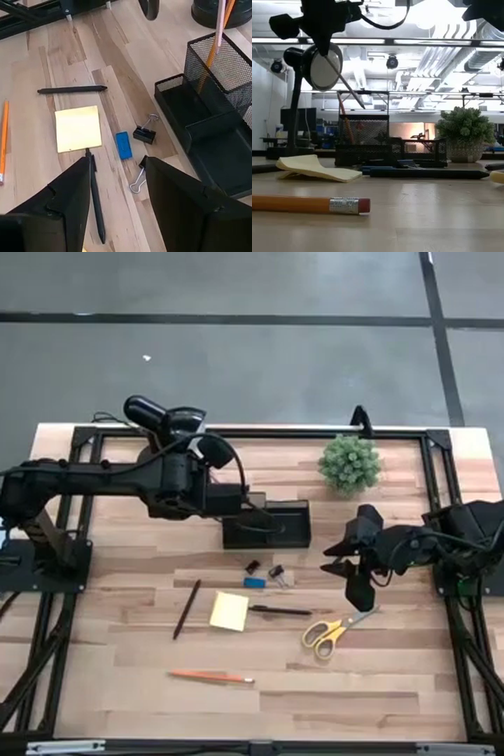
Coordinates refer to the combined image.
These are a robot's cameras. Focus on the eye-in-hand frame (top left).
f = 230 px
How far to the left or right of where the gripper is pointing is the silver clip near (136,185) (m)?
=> Right: 0.044 m.
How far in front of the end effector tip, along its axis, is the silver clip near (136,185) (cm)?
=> 18.8 cm.
